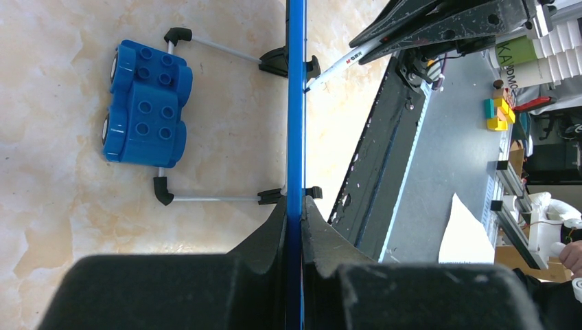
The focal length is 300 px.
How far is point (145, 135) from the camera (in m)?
0.21
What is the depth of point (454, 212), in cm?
62.6
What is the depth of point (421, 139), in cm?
55.1
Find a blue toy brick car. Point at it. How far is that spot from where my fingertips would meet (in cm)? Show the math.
Where the fingertips would meet: pixel (295, 203), depth ≈ 14.9 cm
Blue toy brick car: pixel (144, 126), depth ≈ 21.4 cm
Forward = object depth - fingertip depth = 21.4 - 14.9 = 6.5 cm
Right of the fingertips ≈ -11.0 cm
Down from the fingertips ≈ -4.7 cm
Straight-line distance = sqrt(forward^2 + right^2 + down^2) = sqrt(6.5^2 + (-11.0)^2 + (-4.7)^2) = 13.6 cm
